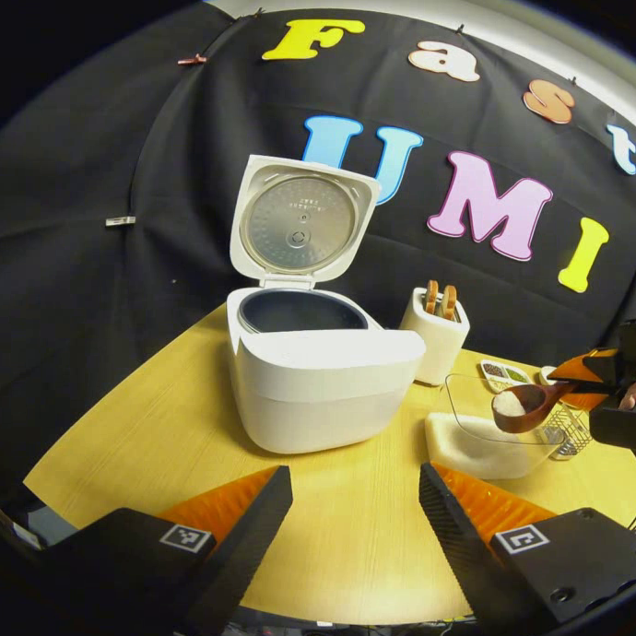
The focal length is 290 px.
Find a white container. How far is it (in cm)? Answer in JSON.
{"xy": [442, 332], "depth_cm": 54.1}
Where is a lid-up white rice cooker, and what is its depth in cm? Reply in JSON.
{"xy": [323, 369], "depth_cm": 28.5}
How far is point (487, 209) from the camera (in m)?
0.70
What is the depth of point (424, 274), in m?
0.80
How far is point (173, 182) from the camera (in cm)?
62.2
